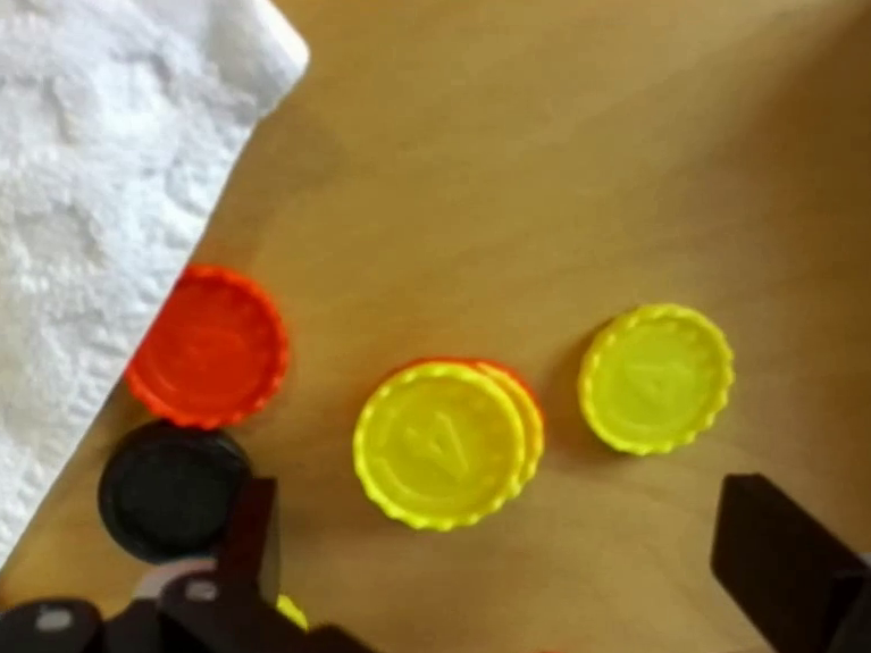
Suppose wrapping paper unrolled sideways across the frame reached the black disc at (x=172, y=492) first and the stacked discs second. Which edge, right or left, did it start at?

left

If the items were listed from top to bottom as they appear in the image, would the red disc at (x=210, y=346) come before the black disc at (x=172, y=492)?

yes

If the gripper is at the image centre, which way, right or left, must it move in the image to reach the red disc at (x=210, y=346)?

left

If the loose yellow disc at (x=656, y=381) and the stacked discs traded places, would the stacked discs then be on the left or right of the loose yellow disc at (x=656, y=381) in the photo?

right

If a sheet were pulled sideways across the picture so it covered the red disc at (x=210, y=346) before the loose yellow disc at (x=656, y=381), which side would it come from, right or left?

left

